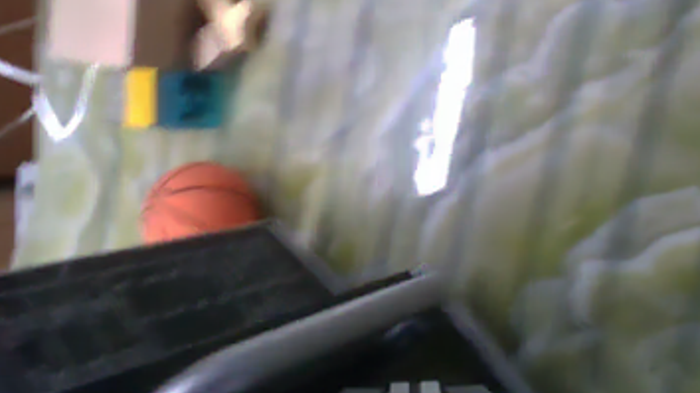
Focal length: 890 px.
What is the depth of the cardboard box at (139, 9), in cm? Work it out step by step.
Real size: about 7.9 cm
Edges: (53, 2), (201, 15)
Size in pixels = sqrt((201 - 53)^2 + (15 - 2)^2) = 149 px
Depth = focal length * real size / size in pixels = 890 * 7.9 / 149 = 47.2 cm
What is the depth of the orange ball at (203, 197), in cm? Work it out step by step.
Real size: about 5.6 cm
Edges: (142, 210), (249, 188)
Size in pixels = sqrt((249 - 142)^2 + (210 - 188)^2) = 109 px
Depth = focal length * real size / size in pixels = 890 * 5.6 / 109 = 45.7 cm
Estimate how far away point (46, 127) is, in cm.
59.1
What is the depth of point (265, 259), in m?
0.44
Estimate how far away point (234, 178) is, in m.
0.49
